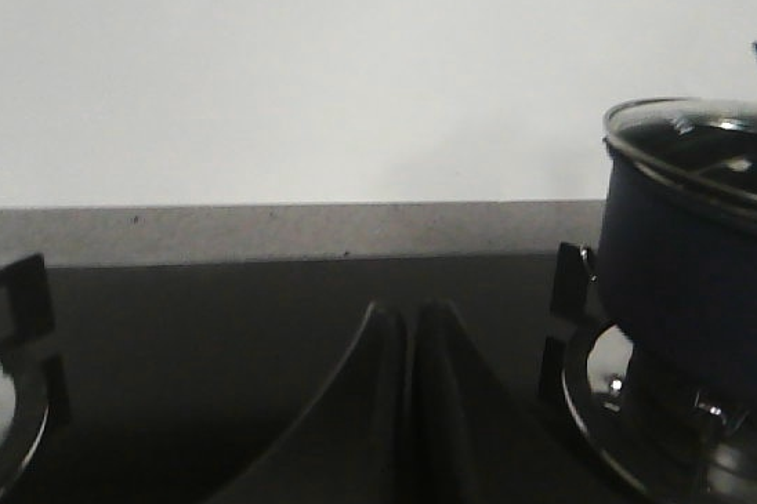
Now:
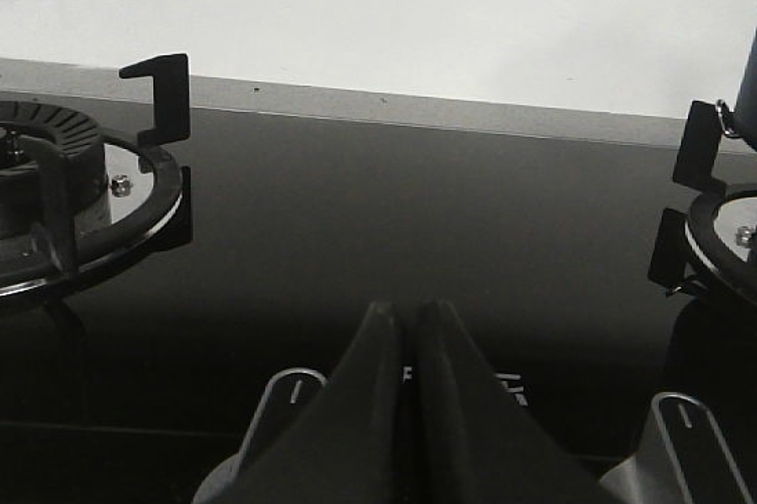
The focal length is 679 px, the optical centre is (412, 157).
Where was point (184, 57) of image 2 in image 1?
[38, 258]
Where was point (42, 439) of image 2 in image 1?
out of view
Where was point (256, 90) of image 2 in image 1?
[135, 220]
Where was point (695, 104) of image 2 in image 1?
[562, 245]
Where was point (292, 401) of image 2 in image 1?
out of view
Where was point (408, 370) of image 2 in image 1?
on the gripper
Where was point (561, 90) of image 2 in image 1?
[450, 184]
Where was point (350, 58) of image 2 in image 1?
[234, 174]
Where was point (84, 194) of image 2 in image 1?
out of view
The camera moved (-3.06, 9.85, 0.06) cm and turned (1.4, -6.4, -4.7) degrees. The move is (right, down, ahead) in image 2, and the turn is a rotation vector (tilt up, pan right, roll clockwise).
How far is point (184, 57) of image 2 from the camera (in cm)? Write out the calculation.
In image 1: (38, 258)
Lens distortion: small
Corrected for the turn = (38, 258) rotated by (-1.4, 6.4, 4.7) degrees = (123, 243)
Parallax in y = 243 − 57 = 186 px
Pixels from centre = 243 − 157 = 86 px
Depth = (focal length × move down − pixels from centre × move ahead) ÷ parallax = (679 × 9.85 − 86 × 0.06) ÷ 186 = (6688.15 − 5.16) ÷ 186 = 6682.99 ÷ 186 = 35.9 cm
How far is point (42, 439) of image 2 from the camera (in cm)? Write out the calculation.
In image 1: out of view, so can't triangulate
Depth ≈ 20.1 cm
